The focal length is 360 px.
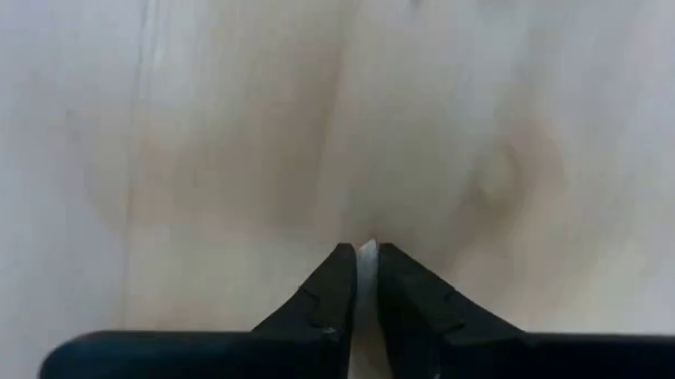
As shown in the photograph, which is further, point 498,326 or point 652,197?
point 652,197

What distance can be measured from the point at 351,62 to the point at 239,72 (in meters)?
0.03

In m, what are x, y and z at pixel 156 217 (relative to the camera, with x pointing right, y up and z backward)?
(-0.054, -0.008, -0.107)

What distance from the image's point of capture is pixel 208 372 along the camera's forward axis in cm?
3.5

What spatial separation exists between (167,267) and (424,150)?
9.0 centimetres

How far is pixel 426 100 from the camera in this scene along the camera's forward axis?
0.11 metres

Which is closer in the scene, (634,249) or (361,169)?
(361,169)

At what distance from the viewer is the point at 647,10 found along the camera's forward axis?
0.11 m

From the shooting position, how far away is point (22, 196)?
97 millimetres

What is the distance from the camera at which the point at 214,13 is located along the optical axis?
0.09 meters

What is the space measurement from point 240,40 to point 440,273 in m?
0.10

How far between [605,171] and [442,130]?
0.07 metres

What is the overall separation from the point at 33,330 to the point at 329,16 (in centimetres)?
13.4

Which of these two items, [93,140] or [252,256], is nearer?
[93,140]

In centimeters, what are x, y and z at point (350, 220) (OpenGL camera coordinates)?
(0.4, -1.0, -12.0)

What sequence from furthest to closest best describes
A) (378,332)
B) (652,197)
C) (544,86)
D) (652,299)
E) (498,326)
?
(652,299) → (652,197) → (544,86) → (378,332) → (498,326)

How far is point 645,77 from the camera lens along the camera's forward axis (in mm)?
118

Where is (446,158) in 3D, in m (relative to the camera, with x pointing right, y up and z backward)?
(0.035, 0.010, -0.117)

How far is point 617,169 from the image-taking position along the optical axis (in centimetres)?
13.1

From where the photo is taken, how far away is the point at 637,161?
0.13 m

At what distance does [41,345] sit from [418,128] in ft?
0.47

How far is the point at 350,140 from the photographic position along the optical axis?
0.356 ft

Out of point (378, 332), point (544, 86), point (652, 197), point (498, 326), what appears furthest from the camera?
point (652, 197)
